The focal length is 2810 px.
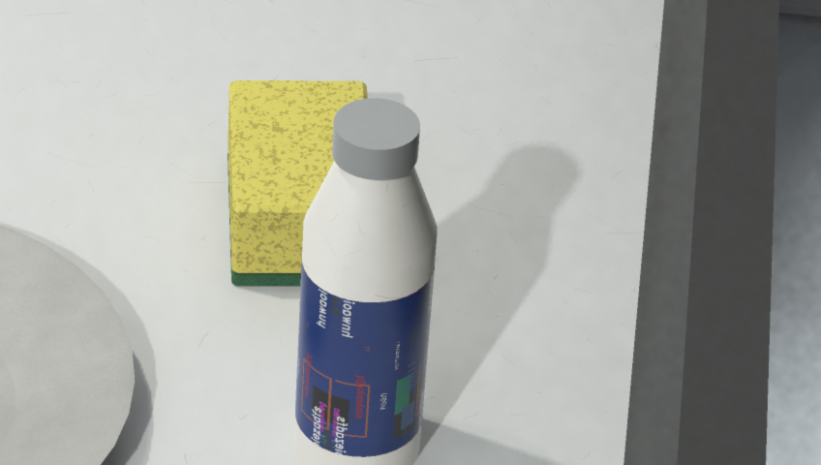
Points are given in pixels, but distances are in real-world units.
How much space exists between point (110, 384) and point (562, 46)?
1.047 ft

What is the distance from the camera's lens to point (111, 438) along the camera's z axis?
1.029 metres

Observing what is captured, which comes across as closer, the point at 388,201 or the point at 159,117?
the point at 388,201

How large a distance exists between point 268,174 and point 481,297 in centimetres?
9.9

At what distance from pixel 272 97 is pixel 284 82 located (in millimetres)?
12

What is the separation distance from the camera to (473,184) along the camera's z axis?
1192 millimetres

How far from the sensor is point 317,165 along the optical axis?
44.44 inches

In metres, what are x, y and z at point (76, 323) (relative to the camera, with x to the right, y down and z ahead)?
(-0.129, 0.035, 1.084)

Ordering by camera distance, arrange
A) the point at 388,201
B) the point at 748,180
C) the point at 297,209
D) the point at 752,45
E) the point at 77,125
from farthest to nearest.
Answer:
the point at 77,125
the point at 297,209
the point at 388,201
the point at 752,45
the point at 748,180

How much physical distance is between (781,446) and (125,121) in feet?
3.312

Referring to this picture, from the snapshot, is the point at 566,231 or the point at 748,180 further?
the point at 566,231

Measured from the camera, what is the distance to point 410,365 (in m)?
1.016

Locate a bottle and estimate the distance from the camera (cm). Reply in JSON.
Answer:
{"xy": [366, 294], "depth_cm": 98.6}

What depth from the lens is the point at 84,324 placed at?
108.3 centimetres

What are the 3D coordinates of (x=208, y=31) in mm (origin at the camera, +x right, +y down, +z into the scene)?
(-91, -91, 1269)

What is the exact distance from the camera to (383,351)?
100.3cm

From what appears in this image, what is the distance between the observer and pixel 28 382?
106.9 cm

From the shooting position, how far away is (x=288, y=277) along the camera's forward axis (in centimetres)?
112.8
